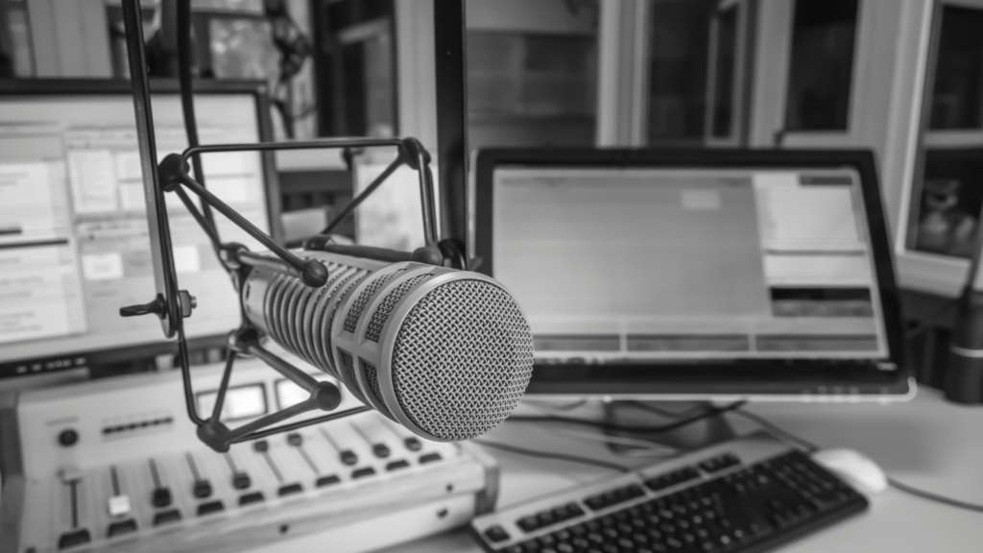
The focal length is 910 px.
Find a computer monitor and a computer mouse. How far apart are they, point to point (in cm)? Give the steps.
Computer monitor: at (694, 271), depth ~ 94.5 cm
Computer mouse: at (854, 468), depth ~ 87.6 cm
Difference across the image ~ 23.6 cm
Depth difference = 94.5 - 87.6 = 6.9 cm
Distance = sqrt(difference across the image**2 + depth difference**2) = sqrt(23.6**2 + 6.9**2) = 24.6 cm
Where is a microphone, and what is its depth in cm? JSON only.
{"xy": [403, 338], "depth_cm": 44.1}
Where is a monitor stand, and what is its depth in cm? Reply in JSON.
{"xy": [663, 419], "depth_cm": 104.9}
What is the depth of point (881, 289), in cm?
94.4
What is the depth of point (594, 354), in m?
0.92
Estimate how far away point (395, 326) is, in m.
0.44
